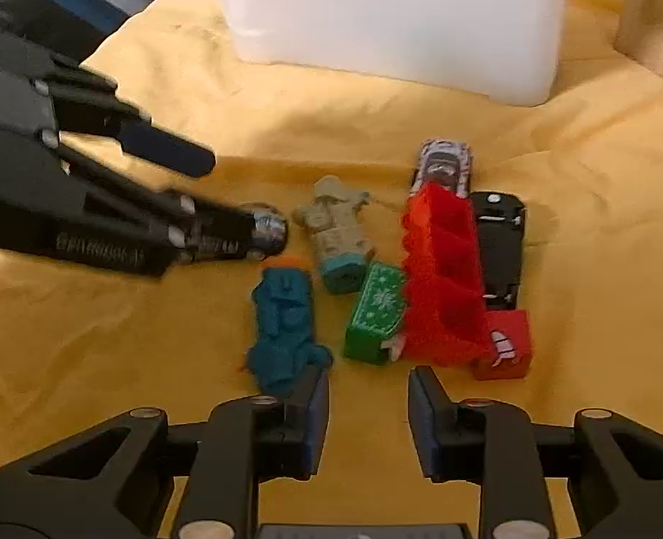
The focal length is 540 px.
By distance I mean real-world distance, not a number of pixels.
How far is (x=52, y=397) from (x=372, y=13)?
0.913 ft

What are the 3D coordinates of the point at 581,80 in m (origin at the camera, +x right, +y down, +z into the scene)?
(0.167, -0.127, 0.316)

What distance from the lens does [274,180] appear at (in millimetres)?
290

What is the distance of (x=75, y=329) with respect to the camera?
0.794ft

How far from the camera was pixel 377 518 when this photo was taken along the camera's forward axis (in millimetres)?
170

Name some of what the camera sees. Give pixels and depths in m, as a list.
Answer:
- black car [496,246]: 0.219 m
- beige toy [339,229]: 0.239 m
- green block [374,311]: 0.204 m
- white car [441,165]: 0.258 m
- wooden block [654,31]: 0.304 m
- red block [441,284]: 0.191 m

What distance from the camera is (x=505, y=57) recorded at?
28.6cm

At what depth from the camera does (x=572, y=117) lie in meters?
0.285

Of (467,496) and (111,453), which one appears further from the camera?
(467,496)

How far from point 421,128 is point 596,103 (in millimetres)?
115

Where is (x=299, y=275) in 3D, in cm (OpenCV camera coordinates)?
(-1.3, 0.3, 22.0)

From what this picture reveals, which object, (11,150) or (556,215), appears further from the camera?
(556,215)

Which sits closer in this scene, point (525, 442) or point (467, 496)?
point (525, 442)

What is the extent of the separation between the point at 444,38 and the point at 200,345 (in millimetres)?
223

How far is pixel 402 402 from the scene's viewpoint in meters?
0.199

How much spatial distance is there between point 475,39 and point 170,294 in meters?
0.221

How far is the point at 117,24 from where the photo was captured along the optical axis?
2.379 feet

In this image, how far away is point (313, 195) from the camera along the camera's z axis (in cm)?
27.9
